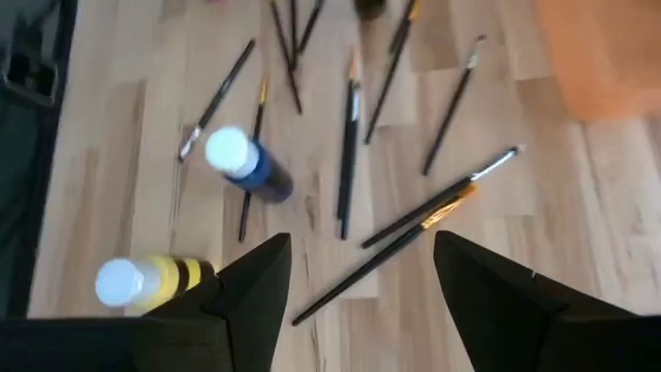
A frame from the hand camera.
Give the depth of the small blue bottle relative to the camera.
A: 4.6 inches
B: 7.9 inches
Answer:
B
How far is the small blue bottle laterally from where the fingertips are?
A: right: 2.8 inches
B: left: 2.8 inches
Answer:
B
